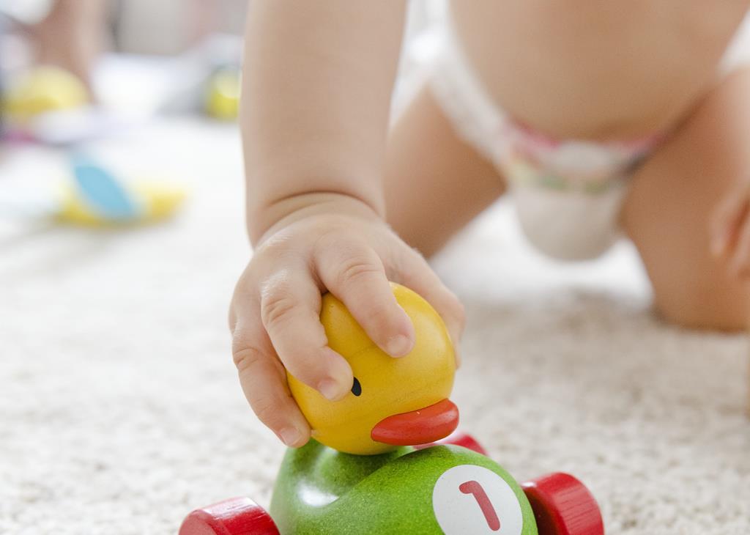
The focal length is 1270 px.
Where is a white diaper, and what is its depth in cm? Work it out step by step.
Location: (540, 163)
Edges: (433, 64), (617, 235)
Size in pixels = √((617 - 433)² + (235 - 64)²) = 251 px
Actual size ≈ 13.5 cm
Distance = focal length × actual size / size in pixels = 1270 × 13.5 / 251 = 68.3 cm
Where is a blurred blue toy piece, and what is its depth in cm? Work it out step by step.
Location: (103, 191)
Edges: (71, 160), (134, 219)
Size in pixels = √((134 - 71)² + (219 - 160)²) = 86 px
Actual size ≈ 5.4 cm
Distance = focal length × actual size / size in pixels = 1270 × 5.4 / 86 = 79.7 cm
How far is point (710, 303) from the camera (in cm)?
64.0
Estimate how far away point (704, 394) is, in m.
0.544
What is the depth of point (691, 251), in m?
0.660
